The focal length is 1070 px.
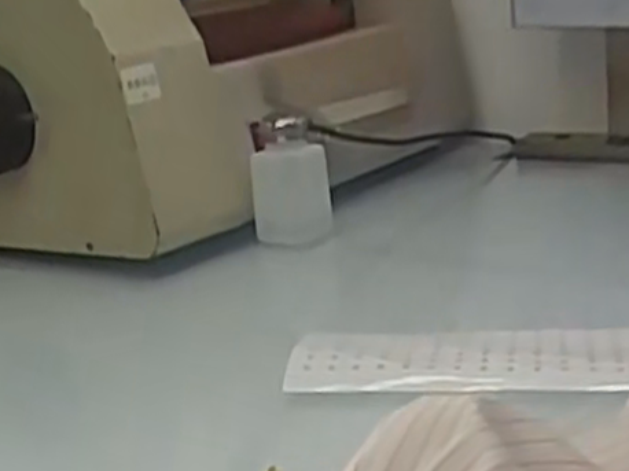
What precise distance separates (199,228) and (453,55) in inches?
12.69

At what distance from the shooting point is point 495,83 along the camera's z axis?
110.3 cm

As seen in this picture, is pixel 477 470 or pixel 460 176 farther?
pixel 460 176

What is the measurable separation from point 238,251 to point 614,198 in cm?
40.8

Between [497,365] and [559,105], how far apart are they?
0.599 metres

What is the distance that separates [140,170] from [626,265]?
534mm

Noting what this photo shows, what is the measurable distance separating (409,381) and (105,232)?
1.197 feet

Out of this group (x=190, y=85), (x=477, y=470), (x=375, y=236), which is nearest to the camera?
(x=477, y=470)

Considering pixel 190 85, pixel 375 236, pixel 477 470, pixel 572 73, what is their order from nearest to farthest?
pixel 477 470, pixel 190 85, pixel 375 236, pixel 572 73

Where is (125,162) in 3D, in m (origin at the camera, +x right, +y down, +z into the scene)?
(-0.151, -0.058, 0.849)

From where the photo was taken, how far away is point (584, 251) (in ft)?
3.677

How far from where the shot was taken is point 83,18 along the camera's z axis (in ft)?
2.617

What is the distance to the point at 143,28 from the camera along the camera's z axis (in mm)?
798

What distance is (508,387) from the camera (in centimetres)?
59.4

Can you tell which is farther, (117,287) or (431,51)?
(431,51)

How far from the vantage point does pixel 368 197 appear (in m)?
1.050

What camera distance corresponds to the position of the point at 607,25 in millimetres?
1044

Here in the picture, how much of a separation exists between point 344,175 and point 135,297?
10.16 inches

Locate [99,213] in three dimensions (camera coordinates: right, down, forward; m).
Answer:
(-0.179, -0.018, 0.881)

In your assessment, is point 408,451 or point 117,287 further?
point 117,287

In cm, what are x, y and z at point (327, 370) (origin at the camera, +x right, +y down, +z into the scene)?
(0.8, 8.0, 63.5)

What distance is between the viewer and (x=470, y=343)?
65.8 centimetres

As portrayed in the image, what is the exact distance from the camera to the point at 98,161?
0.856 m
